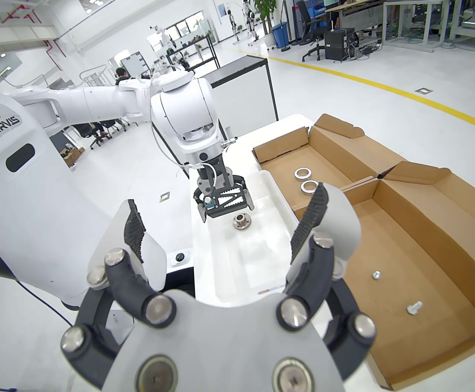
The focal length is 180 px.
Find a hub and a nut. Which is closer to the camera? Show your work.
Hub: pixel (241, 222), depth ≈ 50.5 cm
Nut: pixel (376, 275), depth ≈ 32.0 cm
Compare the depths: 32.0 < 50.5
Closer: nut
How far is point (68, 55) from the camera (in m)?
4.87
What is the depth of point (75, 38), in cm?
467.3
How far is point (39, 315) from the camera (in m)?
1.54
